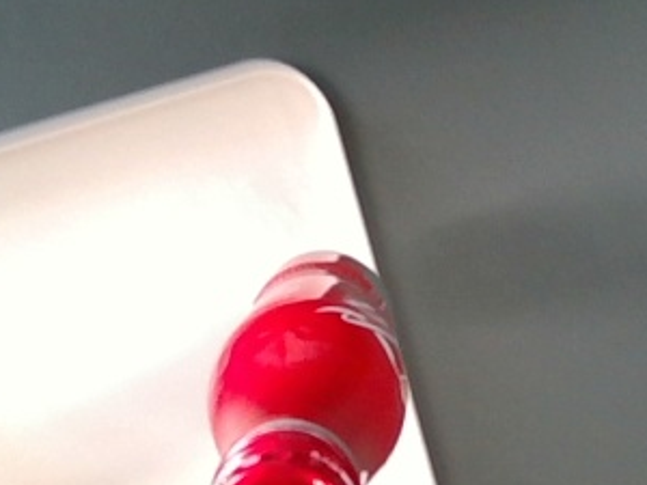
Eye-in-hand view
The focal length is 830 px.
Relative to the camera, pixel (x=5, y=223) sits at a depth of 430 mm.
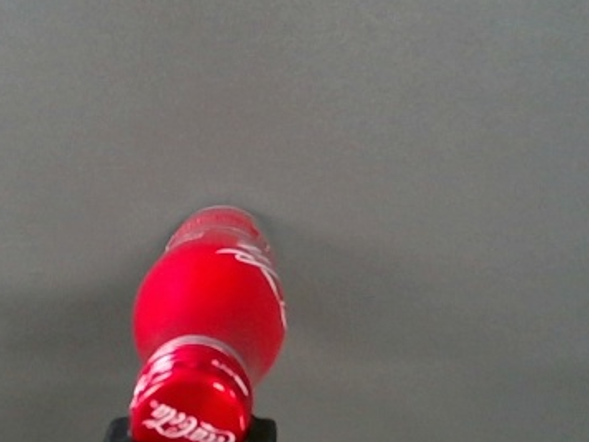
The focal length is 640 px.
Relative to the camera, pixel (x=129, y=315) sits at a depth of 315 mm.
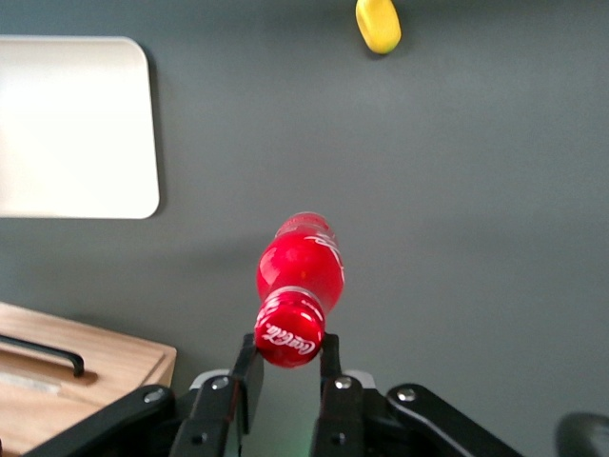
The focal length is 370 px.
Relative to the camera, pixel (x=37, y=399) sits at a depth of 456 mm.
